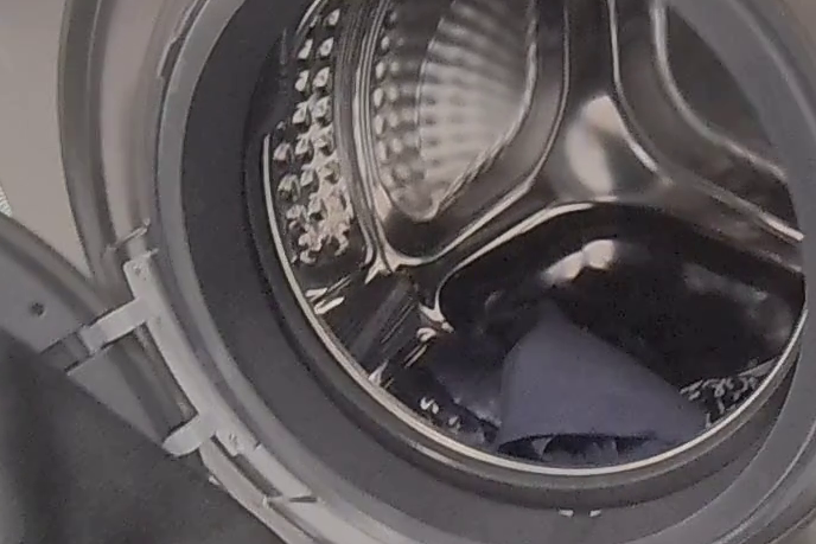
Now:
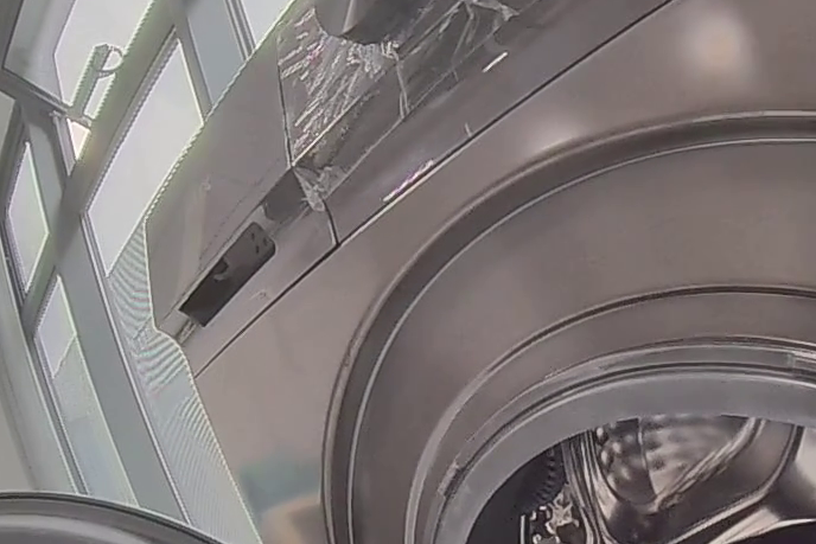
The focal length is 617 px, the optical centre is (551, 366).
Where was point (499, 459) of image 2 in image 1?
[210, 20]
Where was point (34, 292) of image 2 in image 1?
out of view
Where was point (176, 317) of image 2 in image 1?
out of view
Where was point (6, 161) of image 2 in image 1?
out of view
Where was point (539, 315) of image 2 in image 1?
out of view
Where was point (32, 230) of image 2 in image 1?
out of view
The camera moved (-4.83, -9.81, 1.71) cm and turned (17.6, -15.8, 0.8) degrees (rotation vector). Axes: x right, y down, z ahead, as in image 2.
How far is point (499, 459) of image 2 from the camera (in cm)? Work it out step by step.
Same point in image 1: (210, 20)
Lens distortion: too large to triangulate
Depth by eye ≈ 24.5 cm
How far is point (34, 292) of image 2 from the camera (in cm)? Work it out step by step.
Same point in image 1: out of view, so can't triangulate
Depth by eye ≈ 259.5 cm
